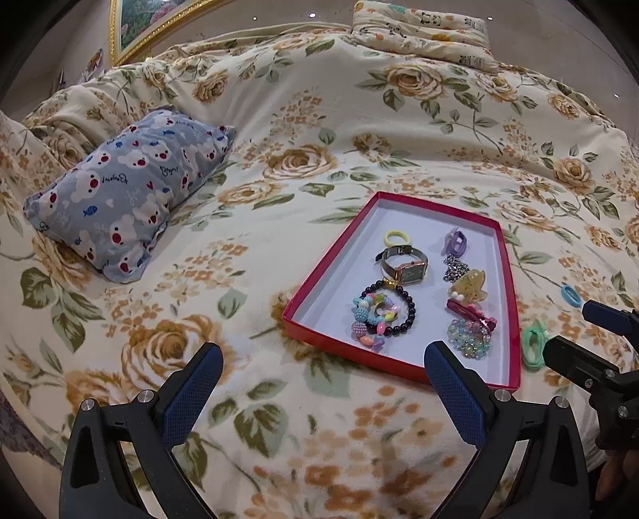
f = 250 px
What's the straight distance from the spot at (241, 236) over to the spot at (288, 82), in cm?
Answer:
48.2 centimeters.
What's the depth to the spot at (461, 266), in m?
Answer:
0.272 meters.
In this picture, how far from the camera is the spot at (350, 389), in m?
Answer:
0.182 meters.
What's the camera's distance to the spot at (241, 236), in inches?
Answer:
15.7 inches.
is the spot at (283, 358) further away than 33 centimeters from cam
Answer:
No.
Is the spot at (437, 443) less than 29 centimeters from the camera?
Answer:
Yes.
